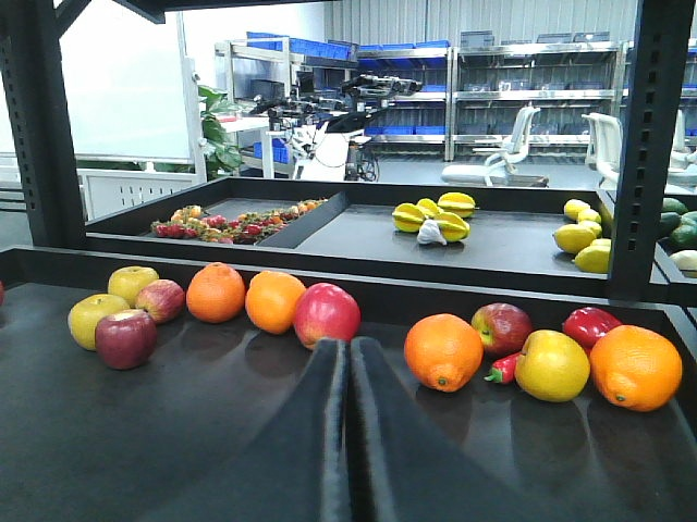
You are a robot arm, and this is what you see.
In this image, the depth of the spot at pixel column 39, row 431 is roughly 604 millimetres.
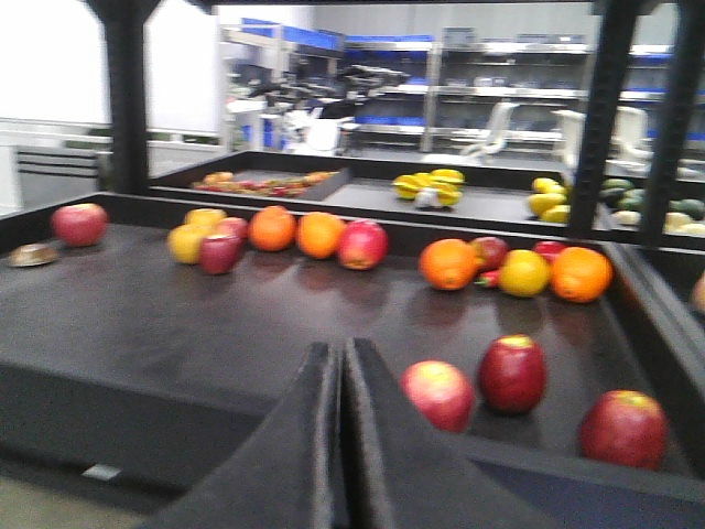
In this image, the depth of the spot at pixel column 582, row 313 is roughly 891 millimetres.
